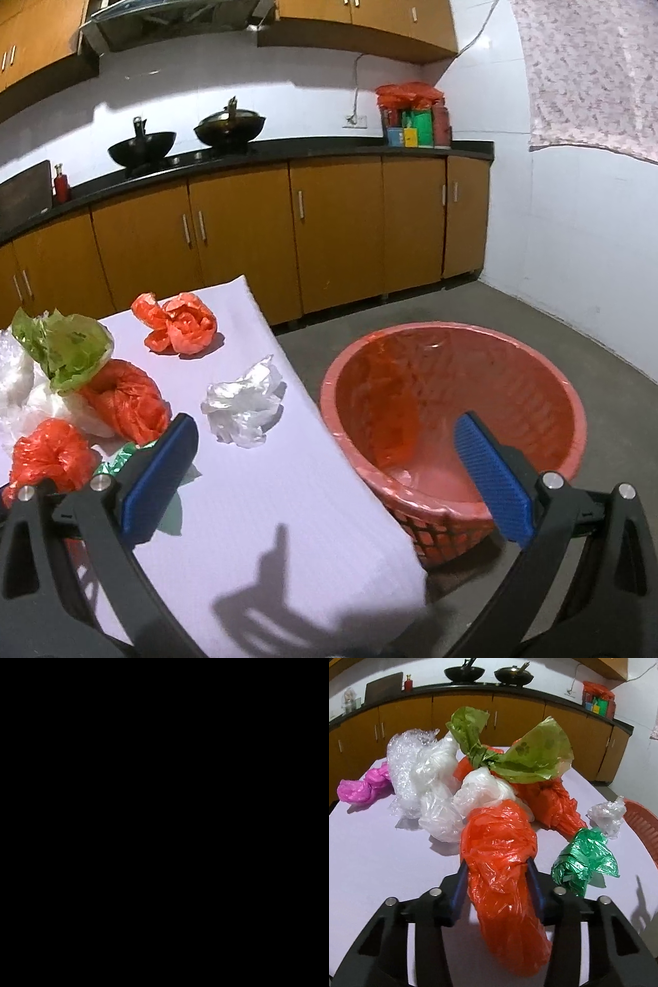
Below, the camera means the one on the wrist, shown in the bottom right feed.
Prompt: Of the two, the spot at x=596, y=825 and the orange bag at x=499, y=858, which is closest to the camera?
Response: The orange bag at x=499, y=858.

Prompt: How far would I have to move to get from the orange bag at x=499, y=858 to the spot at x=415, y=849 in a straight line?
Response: 10.8cm.

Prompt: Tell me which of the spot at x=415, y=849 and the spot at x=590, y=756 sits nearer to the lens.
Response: The spot at x=415, y=849.

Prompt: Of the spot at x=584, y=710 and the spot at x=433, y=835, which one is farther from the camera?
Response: The spot at x=584, y=710.

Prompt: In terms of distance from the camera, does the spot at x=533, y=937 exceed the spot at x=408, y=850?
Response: Nope.

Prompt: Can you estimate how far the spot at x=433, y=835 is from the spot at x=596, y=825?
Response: 22.8cm.

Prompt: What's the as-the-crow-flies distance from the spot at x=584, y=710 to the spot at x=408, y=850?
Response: 140.5cm.

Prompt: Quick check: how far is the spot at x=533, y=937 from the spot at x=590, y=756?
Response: 155.0cm.

